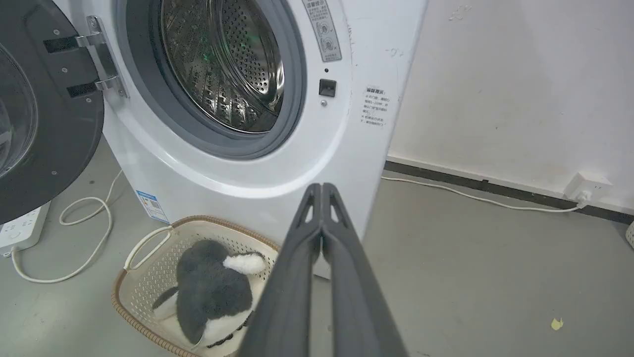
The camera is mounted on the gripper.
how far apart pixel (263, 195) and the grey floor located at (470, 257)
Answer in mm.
630 millimetres.

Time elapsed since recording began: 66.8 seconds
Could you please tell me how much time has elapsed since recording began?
66.8 seconds

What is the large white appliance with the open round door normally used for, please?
Washing clothes

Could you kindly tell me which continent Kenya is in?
Africa

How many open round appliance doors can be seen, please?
One

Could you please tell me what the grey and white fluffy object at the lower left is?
It looks like a grey and white plush toy.

